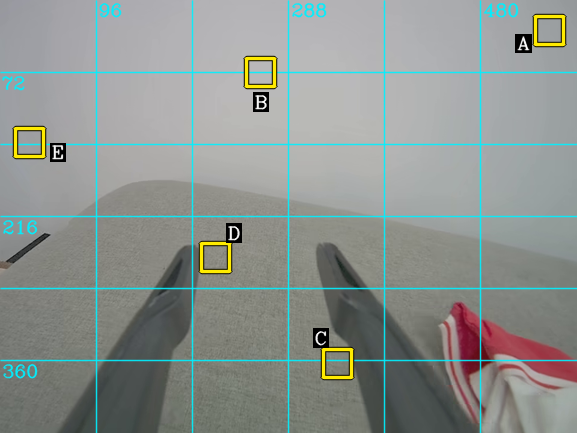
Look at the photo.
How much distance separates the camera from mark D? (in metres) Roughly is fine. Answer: About 0.31 m.
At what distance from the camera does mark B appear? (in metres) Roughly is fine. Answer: About 0.51 m.
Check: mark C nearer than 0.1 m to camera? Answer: No.
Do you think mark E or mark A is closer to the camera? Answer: Mark A.
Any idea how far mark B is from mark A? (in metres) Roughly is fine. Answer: About 0.46 m.
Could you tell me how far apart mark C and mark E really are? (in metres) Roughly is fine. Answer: About 0.74 m.
